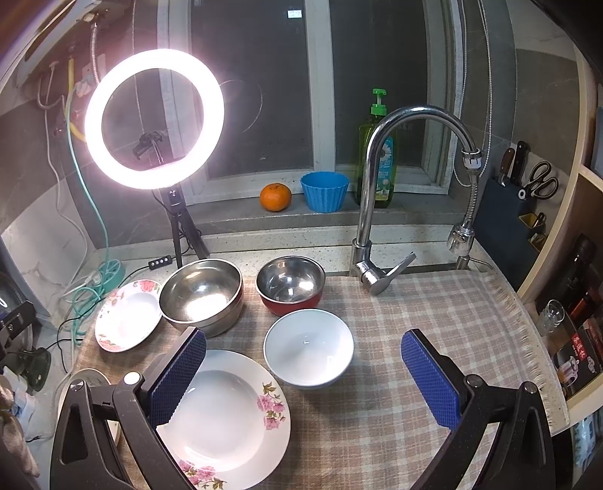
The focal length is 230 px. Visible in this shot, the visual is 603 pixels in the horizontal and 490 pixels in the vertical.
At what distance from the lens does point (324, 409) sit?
0.258 metres

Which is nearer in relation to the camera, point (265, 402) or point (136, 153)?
point (265, 402)

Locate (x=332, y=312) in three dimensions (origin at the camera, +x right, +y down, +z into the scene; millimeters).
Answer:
(49, 83, 378)

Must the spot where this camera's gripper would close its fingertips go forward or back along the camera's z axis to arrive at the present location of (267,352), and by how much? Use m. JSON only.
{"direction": "forward", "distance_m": 0.139}

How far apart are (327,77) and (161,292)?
1.870 feet

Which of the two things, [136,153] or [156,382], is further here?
[136,153]

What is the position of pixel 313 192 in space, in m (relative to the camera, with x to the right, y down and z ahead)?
(0.024, -0.150, 0.487)

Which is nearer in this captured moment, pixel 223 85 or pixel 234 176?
pixel 223 85

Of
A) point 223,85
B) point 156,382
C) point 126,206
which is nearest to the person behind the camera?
point 156,382

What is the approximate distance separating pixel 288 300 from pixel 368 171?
0.242 m

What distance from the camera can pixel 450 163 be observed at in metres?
0.535

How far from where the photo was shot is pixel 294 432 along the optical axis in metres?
0.234

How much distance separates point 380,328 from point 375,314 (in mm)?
28

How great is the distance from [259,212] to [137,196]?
325mm

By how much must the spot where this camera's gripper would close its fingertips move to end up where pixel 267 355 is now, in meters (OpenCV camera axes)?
(-0.043, 0.077, 0.135)

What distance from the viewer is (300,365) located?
0.945 feet

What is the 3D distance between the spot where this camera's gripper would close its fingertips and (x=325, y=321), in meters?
0.184

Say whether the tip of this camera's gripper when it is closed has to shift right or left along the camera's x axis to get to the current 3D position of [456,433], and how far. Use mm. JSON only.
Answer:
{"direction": "right", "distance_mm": 42}

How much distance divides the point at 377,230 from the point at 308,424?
0.451 m

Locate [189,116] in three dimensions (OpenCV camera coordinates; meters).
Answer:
(-0.287, -0.369, 0.454)

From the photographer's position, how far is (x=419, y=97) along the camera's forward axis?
17.97 inches

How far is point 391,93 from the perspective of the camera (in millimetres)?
453

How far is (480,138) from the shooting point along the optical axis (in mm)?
401

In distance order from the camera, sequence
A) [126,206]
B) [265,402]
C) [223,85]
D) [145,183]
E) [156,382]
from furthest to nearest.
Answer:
[126,206] > [223,85] > [145,183] > [265,402] > [156,382]

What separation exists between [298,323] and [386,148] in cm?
39.6

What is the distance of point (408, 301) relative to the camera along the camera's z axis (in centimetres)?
38.4

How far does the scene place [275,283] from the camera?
0.395m
